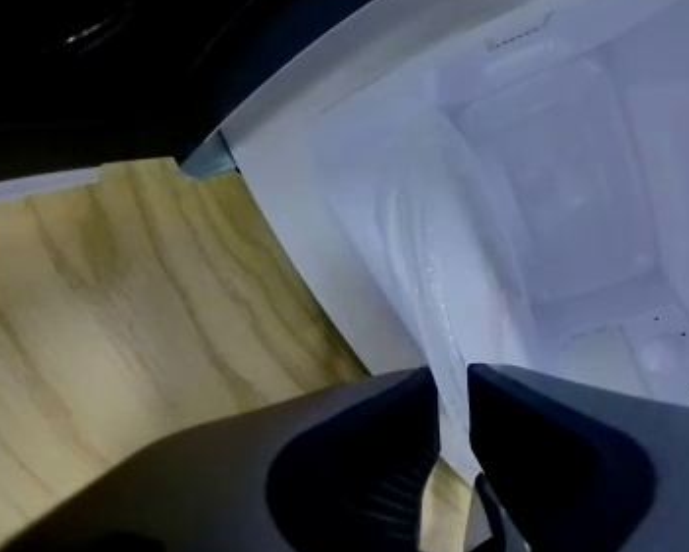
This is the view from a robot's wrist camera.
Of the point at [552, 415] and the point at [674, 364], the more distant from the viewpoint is the point at [674, 364].
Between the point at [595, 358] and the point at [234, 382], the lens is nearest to the point at [234, 382].
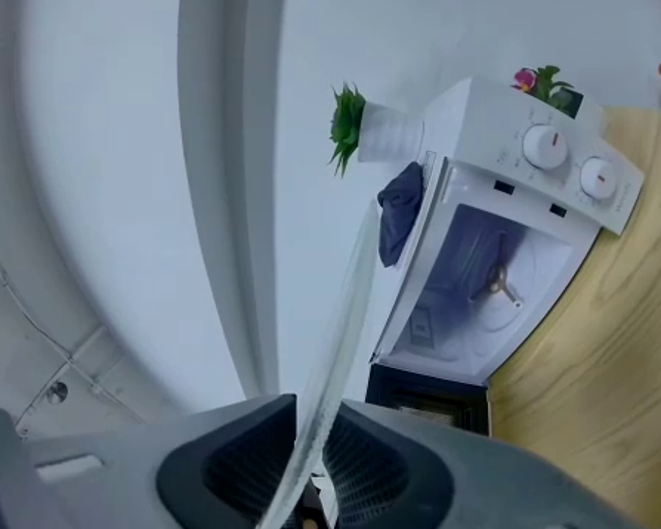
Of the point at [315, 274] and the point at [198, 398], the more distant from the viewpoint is the point at [198, 398].
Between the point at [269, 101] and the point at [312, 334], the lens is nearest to the point at [269, 101].
